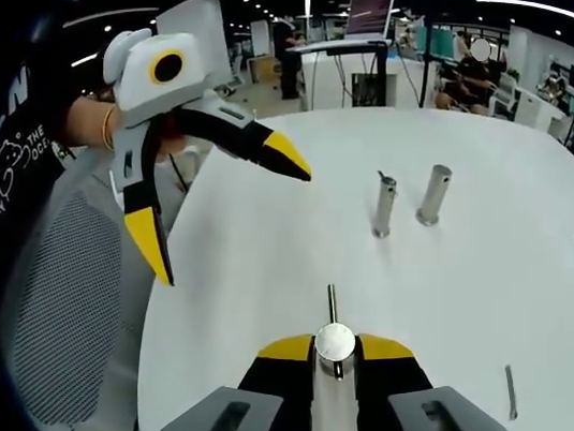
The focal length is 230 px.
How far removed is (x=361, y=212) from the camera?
0.772 ft

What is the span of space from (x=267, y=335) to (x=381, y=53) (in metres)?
0.847

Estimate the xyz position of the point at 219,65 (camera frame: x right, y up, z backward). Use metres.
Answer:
(-1.255, 2.556, -3.172)

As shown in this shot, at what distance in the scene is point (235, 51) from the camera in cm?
371.8

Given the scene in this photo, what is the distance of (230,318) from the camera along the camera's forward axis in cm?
17.5

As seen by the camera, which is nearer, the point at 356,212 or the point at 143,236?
the point at 143,236

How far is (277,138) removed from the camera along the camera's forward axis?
176 mm

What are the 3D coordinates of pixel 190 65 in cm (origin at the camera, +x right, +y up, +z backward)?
(-7.8, 11.4, -13.5)

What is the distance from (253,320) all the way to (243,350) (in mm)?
27

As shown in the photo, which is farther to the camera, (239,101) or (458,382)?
(239,101)

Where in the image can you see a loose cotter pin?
[510,391]

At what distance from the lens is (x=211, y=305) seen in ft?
0.615

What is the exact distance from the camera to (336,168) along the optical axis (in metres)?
0.303

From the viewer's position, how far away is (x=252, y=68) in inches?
163.72

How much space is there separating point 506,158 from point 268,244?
0.471 m

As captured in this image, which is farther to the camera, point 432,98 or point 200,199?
point 432,98

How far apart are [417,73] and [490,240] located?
197.4 centimetres

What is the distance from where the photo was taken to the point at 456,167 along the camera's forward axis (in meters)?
0.271
